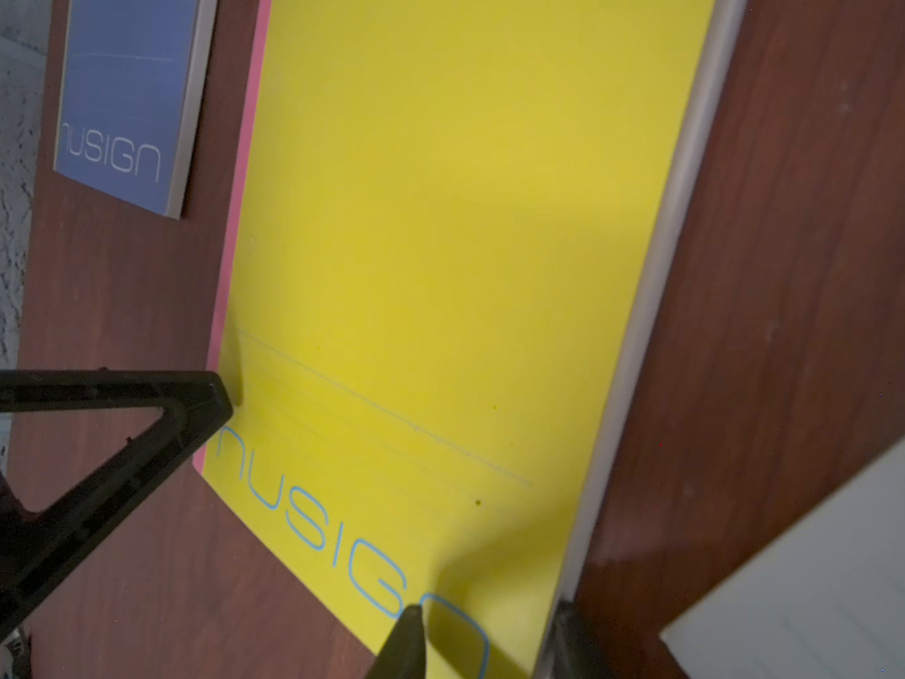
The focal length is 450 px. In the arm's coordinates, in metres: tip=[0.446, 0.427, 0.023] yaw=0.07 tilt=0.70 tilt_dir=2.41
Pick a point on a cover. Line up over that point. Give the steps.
Cover: pixel (464, 230)
Going straight down, the gripper lands at: (504, 635)
Error right in the image ≈ -0.008 m
Error up in the image ≈ 0.082 m
Image right, in the arm's axes = (cos(yaw), sin(yaw)) = (cos(0.07), sin(0.07)) = (0.998, 0.070)
Image up, in the arm's axes = (-sin(yaw), cos(yaw)) = (-0.070, 0.998)
Move = error right × image right + error up × image up = -0.008 × (0.998, 0.070) + 0.082 × (-0.070, 0.998) = (-0.014, 0.081) m
New position = tip + move = (0.446, 0.427) + (-0.014, 0.081) = (0.432, 0.508) m
Distance to move = √((-0.014)² + 0.081²) = 0.082 m
Already lined up (within 0.02 m)? 0.082 ≥ 0.02, so no
